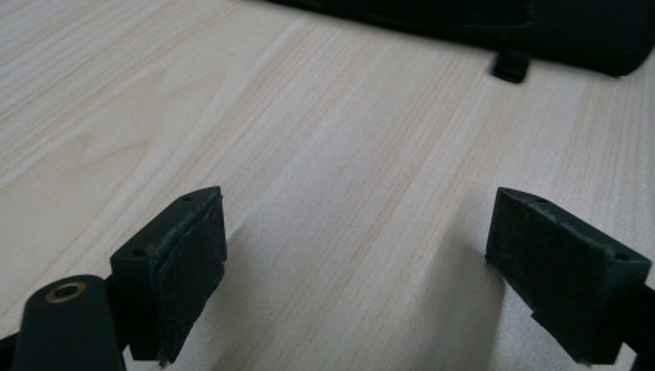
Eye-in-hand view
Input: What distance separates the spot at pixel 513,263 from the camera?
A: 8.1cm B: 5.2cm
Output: A
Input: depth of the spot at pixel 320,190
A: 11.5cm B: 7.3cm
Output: A
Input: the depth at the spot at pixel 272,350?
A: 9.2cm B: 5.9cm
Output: A
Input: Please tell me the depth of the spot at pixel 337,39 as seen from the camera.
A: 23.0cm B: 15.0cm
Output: B
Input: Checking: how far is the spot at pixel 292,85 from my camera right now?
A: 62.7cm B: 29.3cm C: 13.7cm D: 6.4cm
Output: C
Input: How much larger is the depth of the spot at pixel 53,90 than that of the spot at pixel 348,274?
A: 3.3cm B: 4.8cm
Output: A
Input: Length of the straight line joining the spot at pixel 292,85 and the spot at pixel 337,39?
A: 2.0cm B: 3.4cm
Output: B
